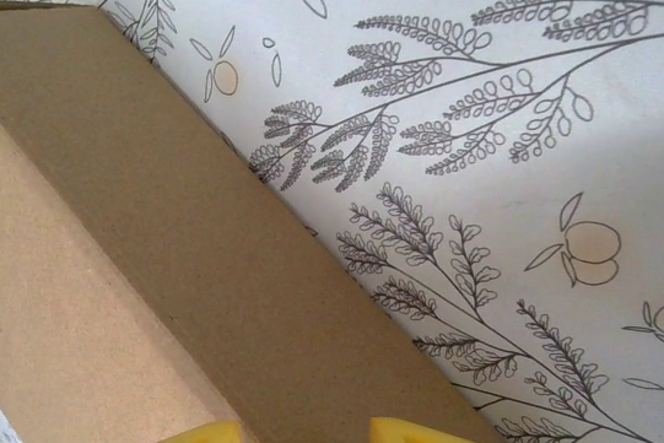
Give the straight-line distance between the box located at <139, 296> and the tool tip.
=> About 0.044 m
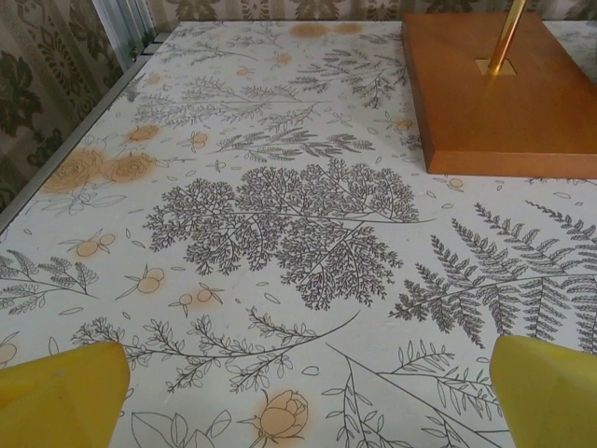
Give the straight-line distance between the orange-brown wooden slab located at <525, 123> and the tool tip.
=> About 0.214 m
